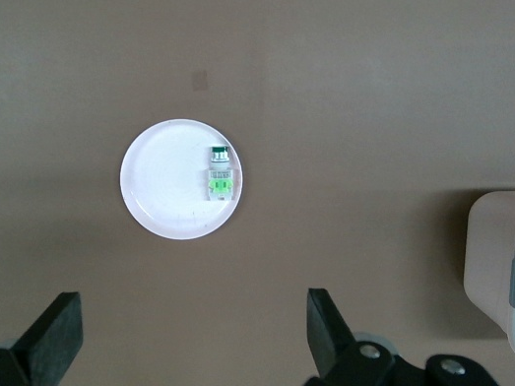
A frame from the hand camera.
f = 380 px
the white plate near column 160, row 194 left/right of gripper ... left
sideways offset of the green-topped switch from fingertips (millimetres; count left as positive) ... -6
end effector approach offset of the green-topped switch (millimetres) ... 405
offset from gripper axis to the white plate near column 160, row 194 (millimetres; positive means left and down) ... (83, 38)
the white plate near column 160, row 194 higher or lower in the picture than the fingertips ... higher
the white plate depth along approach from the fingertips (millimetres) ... 428
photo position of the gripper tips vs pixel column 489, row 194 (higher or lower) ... lower
